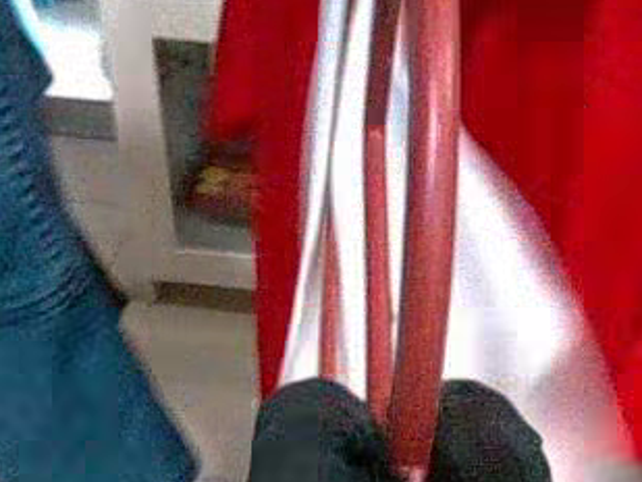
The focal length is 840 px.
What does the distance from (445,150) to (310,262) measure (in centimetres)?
8.7

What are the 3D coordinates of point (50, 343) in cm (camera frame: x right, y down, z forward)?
(-12.1, 4.6, 36.9)

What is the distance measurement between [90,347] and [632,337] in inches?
9.43

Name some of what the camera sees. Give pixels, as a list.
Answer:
- red hanger [426, 115]

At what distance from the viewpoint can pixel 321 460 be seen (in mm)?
71

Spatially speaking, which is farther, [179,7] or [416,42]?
[179,7]

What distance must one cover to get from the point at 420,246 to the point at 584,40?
288 millimetres

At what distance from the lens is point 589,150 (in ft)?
1.149

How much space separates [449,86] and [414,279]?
0.71 inches

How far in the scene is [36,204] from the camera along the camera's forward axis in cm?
34.6

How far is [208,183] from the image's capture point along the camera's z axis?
125.7 cm

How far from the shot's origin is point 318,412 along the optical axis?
7.8cm

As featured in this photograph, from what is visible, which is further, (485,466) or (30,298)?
(30,298)

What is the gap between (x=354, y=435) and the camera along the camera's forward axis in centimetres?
7.4

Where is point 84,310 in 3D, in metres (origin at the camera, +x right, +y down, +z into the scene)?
(-0.106, 0.032, 0.372)

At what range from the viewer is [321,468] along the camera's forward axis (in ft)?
0.228

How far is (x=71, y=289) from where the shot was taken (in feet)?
1.203

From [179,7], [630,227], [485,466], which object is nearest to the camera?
[485,466]
